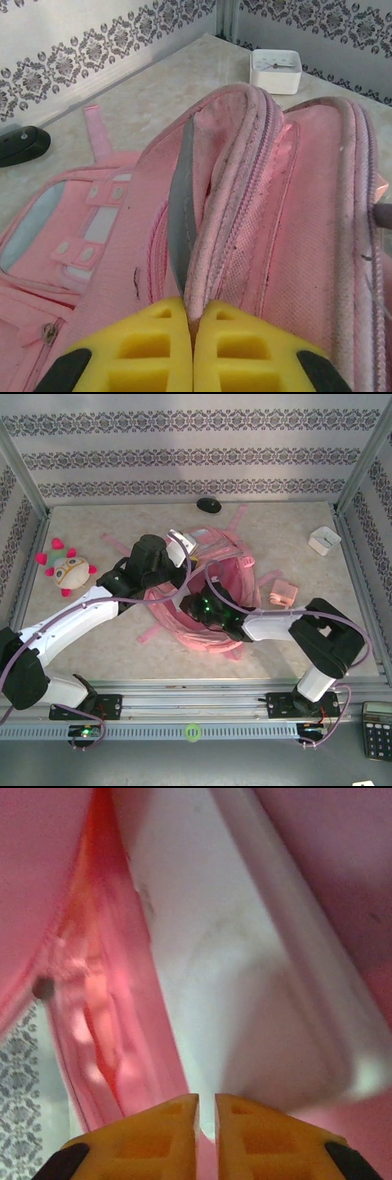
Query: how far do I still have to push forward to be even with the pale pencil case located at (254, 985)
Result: 0.9 cm
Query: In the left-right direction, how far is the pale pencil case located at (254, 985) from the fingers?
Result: Right by 1.3 cm
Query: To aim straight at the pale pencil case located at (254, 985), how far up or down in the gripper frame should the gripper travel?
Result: Up by 3.5 cm
